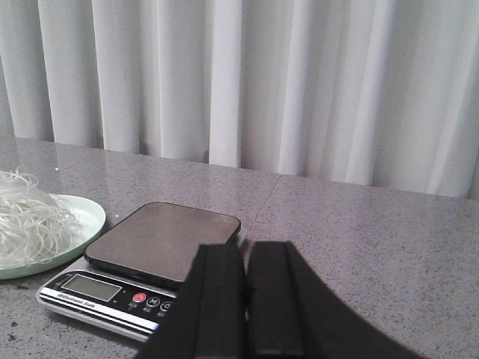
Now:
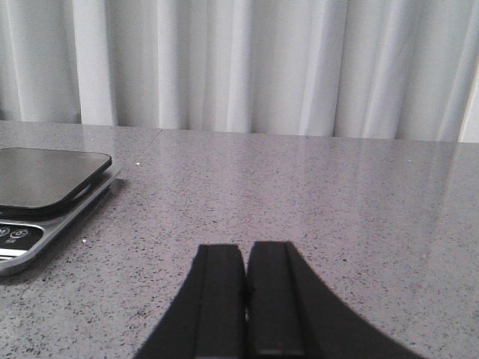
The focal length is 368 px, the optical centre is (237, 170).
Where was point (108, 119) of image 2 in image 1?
[232, 161]
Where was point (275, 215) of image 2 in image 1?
[403, 311]
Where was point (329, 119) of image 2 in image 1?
[467, 179]
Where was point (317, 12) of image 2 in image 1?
[463, 66]
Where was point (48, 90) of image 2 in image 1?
[184, 131]
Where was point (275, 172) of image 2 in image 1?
[401, 247]
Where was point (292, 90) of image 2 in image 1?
[424, 145]
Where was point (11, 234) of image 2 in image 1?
[160, 305]
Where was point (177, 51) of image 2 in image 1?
[303, 102]
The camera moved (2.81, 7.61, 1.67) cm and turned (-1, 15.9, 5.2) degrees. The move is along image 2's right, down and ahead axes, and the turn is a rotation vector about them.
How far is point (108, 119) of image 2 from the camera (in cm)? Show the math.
In image 1: (232, 161)
Lens distortion: small
With the camera's turn undone = (232, 161) rotated by (1, -15.9, -5.2) degrees = (126, 159)
Disparity in y = 159 - 119 = 40 px
Pixels from centre = 159 - 170 = -11 px
Depth = (focal length · move down - pixels from centre · move ahead) / disparity = (368 · 7.61 - (-11) · 1.67) / 40 = (2800.48 - (-18.37)) / 40 = 2818.85 / 40 = 70.5 cm
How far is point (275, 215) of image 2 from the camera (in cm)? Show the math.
In image 1: (403, 311)
Lens distortion: small
With the camera's turn undone = (403, 311) rotated by (1, -15.9, -5.2) degrees = (301, 283)
Disparity in y = 283 - 215 = 68 px
Pixels from centre = 283 - 170 = 113 px
Depth = (focal length · move down - pixels from centre · move ahead) / disparity = (368 · 7.61 - 113 · 1.67) / 68 = (2800.48 - 188.71) / 68 = 2611.77 / 68 = 38.4 cm
